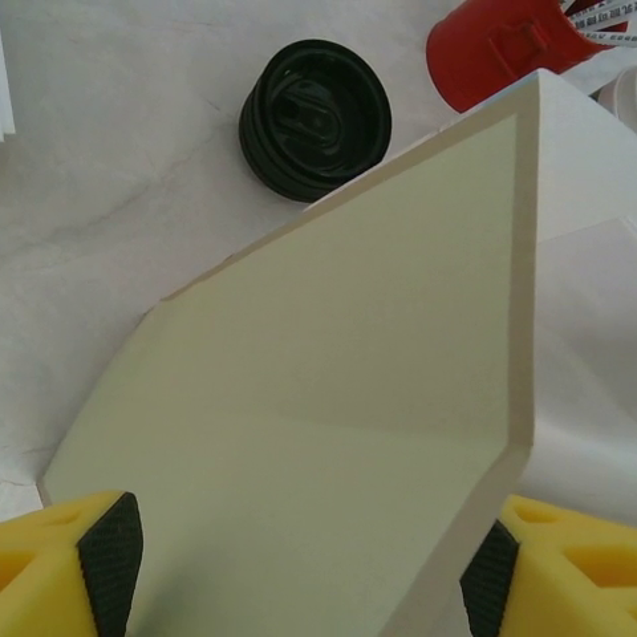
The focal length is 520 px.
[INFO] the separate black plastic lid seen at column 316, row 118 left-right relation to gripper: right
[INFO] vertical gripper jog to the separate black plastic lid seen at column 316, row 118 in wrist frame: 4.2 centimeters up
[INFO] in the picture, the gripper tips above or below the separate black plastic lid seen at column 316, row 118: below
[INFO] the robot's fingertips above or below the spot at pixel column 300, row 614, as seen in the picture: above
